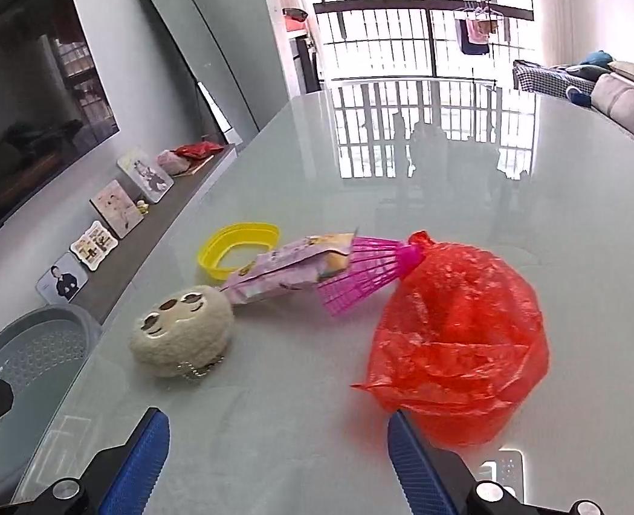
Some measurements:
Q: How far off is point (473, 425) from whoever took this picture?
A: about 15.5 centimeters
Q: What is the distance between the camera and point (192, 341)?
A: about 22.3 centimeters
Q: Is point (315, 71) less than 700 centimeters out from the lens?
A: yes
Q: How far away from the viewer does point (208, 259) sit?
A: about 34.5 centimeters
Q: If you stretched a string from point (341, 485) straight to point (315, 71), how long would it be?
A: about 337.6 centimeters
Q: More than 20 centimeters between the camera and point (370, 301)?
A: yes
